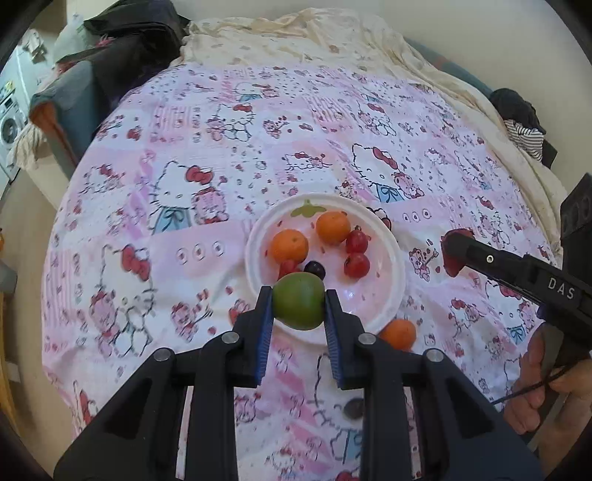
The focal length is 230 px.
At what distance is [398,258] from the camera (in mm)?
284

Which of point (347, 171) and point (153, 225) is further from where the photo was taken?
point (347, 171)

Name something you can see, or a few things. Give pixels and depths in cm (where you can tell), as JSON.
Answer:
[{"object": "dark grape", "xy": [315, 269]}, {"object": "orange", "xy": [399, 333], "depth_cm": 22.0}]

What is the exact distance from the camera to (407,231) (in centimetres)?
31.0

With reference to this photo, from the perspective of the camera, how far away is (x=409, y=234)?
309 millimetres

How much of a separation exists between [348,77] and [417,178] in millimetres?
500

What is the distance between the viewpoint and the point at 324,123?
422mm

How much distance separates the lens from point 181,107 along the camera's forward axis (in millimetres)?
375

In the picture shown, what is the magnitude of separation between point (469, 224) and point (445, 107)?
61.8cm

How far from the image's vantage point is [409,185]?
1.171ft

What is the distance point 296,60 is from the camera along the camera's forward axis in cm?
66.0

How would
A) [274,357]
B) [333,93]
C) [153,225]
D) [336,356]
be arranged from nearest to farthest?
[336,356]
[274,357]
[153,225]
[333,93]

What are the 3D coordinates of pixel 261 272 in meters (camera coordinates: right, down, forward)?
(-0.041, 0.039, 0.250)

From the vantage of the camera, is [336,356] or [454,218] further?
[454,218]

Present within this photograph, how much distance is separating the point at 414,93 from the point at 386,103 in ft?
0.90

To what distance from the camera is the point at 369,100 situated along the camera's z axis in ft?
1.66

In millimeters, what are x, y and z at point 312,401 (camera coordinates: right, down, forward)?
(16, 173, 194)

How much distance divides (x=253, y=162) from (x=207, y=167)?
0.238 feet
